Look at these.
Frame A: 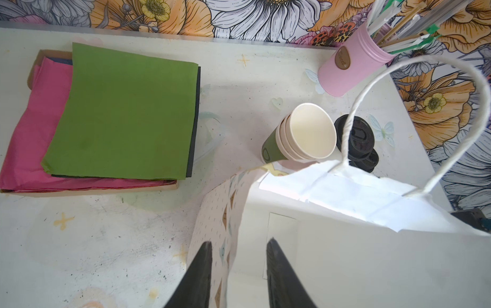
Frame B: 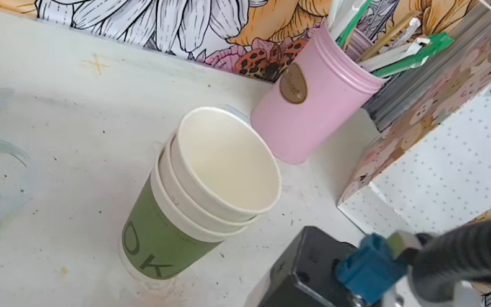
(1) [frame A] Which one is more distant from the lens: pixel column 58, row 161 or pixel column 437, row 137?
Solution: Pixel column 437, row 137.
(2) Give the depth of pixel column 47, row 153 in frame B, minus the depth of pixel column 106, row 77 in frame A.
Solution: 0.09 m.
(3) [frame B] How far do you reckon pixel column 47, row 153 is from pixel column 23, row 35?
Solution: About 0.16 m.
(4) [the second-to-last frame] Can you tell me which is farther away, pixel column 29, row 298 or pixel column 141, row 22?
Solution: Pixel column 141, row 22.
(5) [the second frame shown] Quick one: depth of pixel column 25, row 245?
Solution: About 0.31 m.
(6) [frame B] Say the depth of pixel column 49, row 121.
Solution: About 0.41 m.
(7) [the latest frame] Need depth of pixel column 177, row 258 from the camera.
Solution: About 0.32 m.
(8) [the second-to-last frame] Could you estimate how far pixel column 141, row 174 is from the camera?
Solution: About 0.27 m.
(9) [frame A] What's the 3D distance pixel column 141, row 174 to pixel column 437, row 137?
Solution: About 0.92 m.
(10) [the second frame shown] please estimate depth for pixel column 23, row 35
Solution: About 0.46 m.
